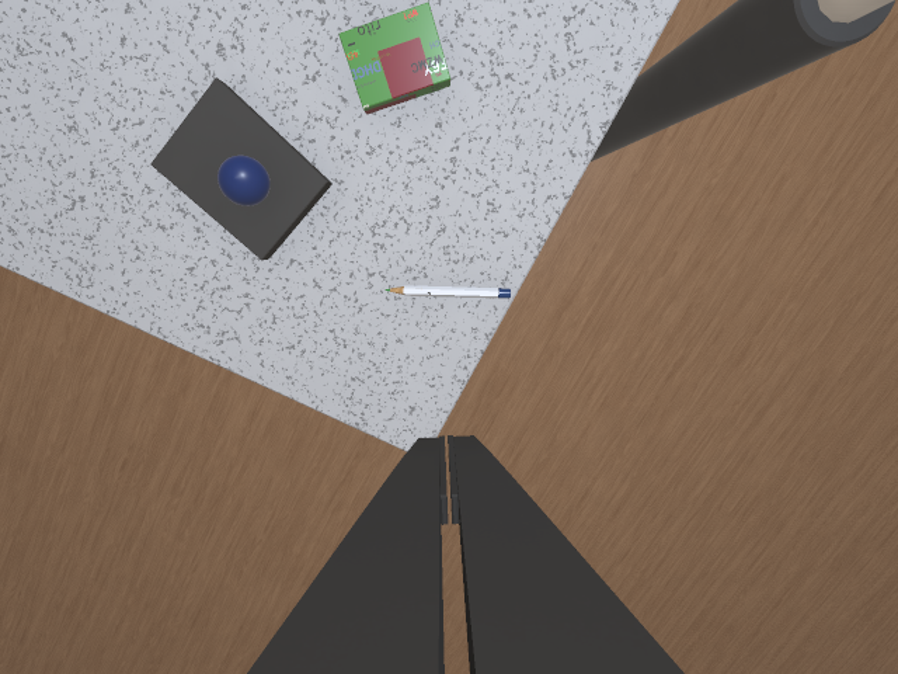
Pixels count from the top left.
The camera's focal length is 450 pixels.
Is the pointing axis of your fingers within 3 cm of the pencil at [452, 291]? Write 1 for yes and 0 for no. 1
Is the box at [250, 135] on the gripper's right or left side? left
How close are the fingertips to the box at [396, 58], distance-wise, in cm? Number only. 35.5
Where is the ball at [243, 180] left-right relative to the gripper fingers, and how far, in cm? 15.5 left
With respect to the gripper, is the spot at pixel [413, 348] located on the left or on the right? left
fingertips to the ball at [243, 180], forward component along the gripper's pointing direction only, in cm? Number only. 25.0
